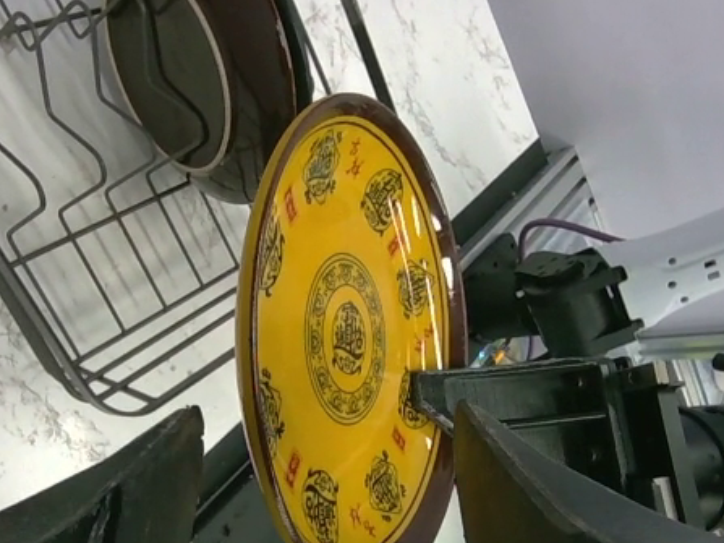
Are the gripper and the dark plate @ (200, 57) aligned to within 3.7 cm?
no
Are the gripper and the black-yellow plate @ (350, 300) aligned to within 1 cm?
no
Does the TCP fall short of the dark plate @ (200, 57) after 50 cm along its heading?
no
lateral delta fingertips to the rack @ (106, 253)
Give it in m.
Best guess: 0.135 m to the left.
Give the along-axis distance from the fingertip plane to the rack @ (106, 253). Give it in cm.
Around 20.1 cm to go.
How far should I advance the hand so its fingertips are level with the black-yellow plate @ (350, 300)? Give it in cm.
6.2 cm ahead.
